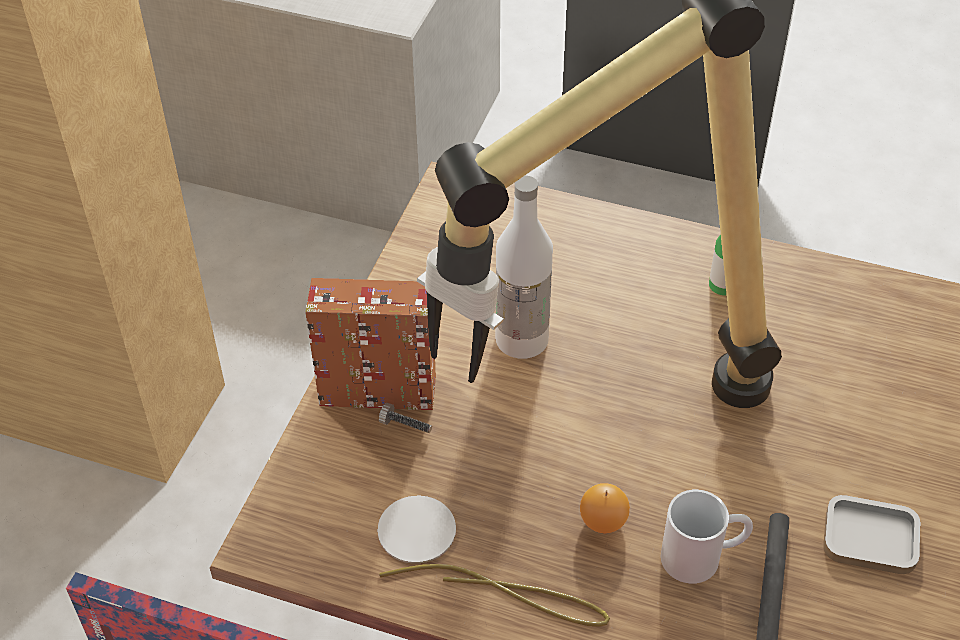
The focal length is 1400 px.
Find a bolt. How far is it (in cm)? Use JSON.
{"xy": [397, 417], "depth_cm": 189.0}
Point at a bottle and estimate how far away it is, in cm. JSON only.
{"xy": [524, 277], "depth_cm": 185.6}
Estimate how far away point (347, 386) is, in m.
1.89
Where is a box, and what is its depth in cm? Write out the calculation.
Location: (370, 343)
Edge pixels: (310, 342), (429, 345)
Span in pixels = √((429 - 310)² + (345 - 342)²) = 119 px
Actual span ≈ 15.5 cm
Distance = focal length · actual span / span in pixels = 1400 · 15.5 / 119 = 182.4 cm
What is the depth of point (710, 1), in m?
1.41
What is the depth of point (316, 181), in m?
3.22
